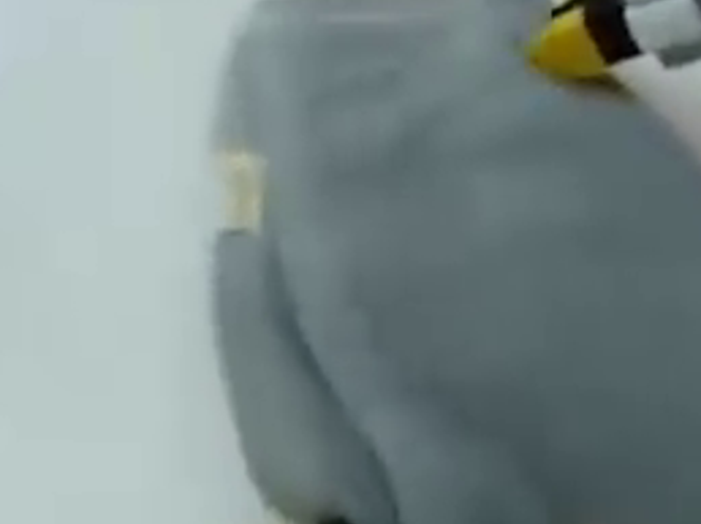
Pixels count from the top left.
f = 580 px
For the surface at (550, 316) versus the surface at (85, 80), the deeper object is the surface at (85, 80).
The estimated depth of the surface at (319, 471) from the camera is 5.3 inches.
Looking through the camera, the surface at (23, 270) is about 8.6 inches away.
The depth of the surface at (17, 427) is 6.5 inches.
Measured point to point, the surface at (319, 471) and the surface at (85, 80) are 12.5 inches apart.
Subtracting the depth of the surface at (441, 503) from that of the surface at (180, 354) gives 2.5 inches.
